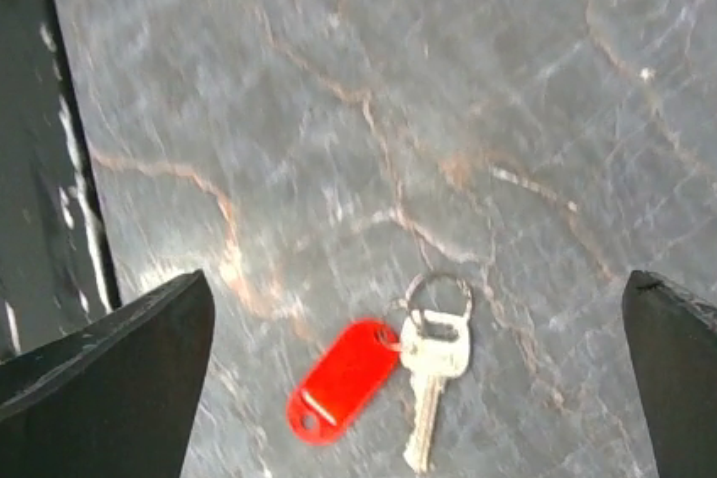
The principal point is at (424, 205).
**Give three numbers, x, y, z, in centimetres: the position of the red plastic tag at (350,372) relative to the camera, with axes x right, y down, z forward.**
[-2.6, 5.8, 25.5]

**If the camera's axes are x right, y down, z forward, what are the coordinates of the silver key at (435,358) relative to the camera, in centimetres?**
[0.4, 5.3, 25.4]

